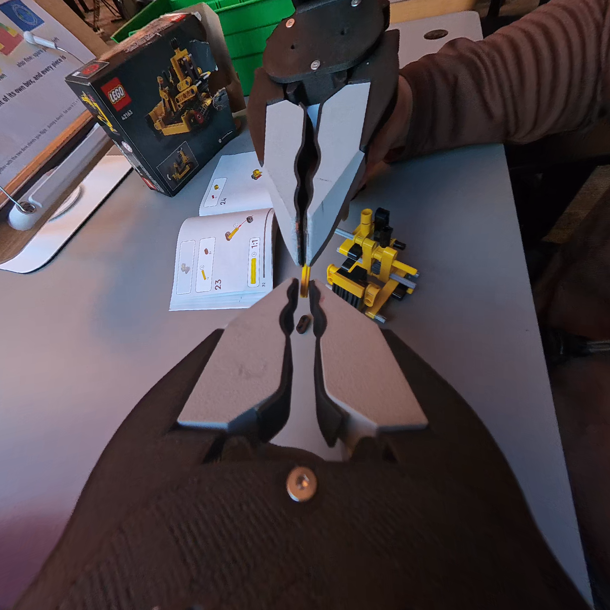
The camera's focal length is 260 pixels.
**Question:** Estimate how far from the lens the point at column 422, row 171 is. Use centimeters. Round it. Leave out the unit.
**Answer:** 27

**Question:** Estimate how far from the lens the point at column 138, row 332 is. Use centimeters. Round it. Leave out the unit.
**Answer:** 24

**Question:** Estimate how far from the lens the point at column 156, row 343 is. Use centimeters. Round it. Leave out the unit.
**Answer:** 23

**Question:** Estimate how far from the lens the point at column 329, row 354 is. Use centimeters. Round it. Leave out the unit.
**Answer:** 8

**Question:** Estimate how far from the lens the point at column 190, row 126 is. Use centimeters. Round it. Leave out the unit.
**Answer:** 31

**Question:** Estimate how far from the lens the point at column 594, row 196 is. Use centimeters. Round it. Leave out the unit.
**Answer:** 98

